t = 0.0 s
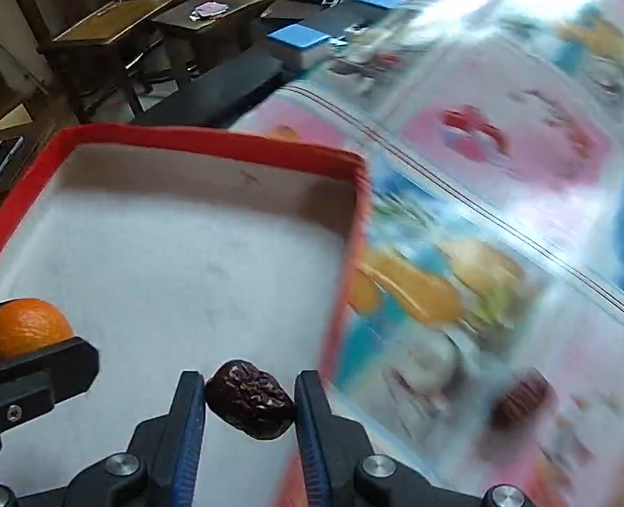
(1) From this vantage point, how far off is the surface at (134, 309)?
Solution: 19.8 centimeters
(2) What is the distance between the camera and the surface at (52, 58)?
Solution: 122.6 centimeters
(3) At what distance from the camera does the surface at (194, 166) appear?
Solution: 24.9 centimeters
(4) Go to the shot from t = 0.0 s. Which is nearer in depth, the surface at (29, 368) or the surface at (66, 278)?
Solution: The surface at (29, 368)
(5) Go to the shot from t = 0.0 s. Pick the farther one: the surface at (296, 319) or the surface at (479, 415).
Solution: The surface at (296, 319)
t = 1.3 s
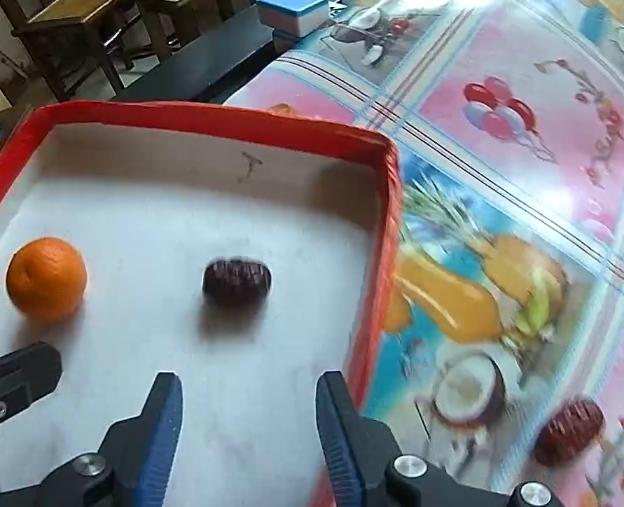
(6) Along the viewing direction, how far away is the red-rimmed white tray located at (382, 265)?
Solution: 14.7 centimeters
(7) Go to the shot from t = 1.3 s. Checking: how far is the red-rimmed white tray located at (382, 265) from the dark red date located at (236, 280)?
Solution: 5.3 centimeters
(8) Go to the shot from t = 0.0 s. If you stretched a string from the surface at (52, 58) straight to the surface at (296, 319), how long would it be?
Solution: 155.3 centimeters
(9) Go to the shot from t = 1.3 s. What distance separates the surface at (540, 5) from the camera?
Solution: 23.3 centimeters
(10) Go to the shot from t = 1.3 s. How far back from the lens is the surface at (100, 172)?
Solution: 21.0 centimeters
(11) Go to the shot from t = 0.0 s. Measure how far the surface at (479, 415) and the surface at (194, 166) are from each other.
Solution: 20.5 centimeters
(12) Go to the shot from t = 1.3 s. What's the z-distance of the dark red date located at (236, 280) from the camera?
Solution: 15.8 centimeters
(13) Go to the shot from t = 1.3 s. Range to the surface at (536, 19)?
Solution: 23.0 centimeters
